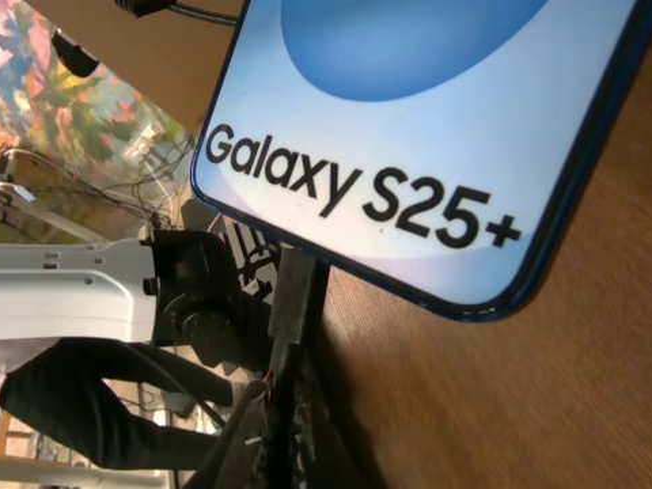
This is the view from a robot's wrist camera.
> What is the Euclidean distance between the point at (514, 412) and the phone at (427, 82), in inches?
11.2 in
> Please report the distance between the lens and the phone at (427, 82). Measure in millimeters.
70 mm
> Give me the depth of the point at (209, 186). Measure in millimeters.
93 mm
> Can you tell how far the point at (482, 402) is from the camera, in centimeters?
31.0 cm
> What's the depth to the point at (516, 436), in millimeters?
289 mm
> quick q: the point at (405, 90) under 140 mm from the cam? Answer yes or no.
yes
